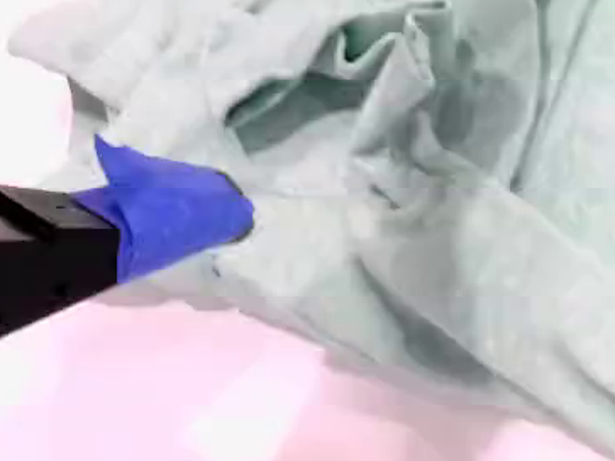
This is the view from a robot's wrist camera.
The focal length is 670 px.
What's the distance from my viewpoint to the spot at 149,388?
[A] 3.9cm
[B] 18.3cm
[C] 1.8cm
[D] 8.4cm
B
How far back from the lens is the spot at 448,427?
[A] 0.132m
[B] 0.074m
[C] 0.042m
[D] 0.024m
A
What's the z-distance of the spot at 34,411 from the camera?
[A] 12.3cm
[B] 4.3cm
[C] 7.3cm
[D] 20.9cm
D
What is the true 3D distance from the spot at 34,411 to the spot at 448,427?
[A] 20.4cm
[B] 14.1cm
B
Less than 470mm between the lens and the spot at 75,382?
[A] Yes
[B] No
A
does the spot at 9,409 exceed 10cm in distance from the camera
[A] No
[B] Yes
B
